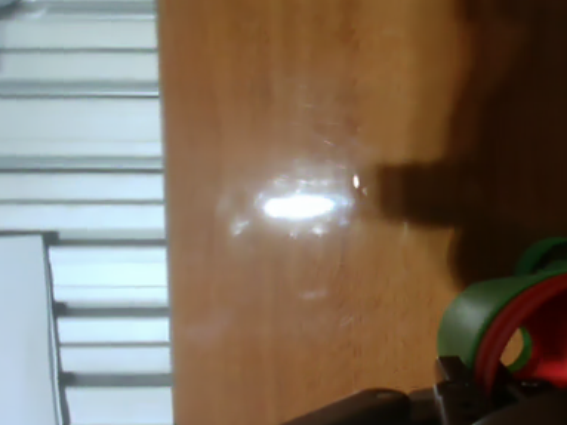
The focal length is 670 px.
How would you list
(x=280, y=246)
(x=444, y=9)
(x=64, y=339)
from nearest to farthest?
(x=444, y=9)
(x=280, y=246)
(x=64, y=339)

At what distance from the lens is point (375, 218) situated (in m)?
0.41

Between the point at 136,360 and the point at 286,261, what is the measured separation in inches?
4.59

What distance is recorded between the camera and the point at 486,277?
0.40 metres

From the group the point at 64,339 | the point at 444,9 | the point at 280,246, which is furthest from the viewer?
the point at 64,339

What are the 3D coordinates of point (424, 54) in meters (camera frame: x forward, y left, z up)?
(0.388, -0.082, 0.093)

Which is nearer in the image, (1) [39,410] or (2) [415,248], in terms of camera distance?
(2) [415,248]

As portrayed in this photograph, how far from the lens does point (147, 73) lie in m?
0.41

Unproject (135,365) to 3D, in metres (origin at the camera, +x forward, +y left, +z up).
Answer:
(0.440, 0.094, -0.097)

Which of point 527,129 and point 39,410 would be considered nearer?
point 527,129

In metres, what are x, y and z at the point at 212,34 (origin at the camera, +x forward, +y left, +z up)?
(0.402, 0.041, 0.104)

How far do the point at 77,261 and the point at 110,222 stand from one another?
0.03 meters

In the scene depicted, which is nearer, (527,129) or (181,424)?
(527,129)

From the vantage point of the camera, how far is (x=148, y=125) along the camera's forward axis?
41.7 centimetres

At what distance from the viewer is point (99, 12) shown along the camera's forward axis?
410 millimetres

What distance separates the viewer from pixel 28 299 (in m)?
0.44

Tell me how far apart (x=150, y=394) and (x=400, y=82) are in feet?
0.83

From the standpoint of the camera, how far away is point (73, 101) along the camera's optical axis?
16.55 inches

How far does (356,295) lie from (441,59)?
15.2 centimetres

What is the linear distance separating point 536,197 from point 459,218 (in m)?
0.05

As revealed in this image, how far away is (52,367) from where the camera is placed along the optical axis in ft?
1.46

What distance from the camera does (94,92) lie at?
0.42 m

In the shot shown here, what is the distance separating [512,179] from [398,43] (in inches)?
4.18
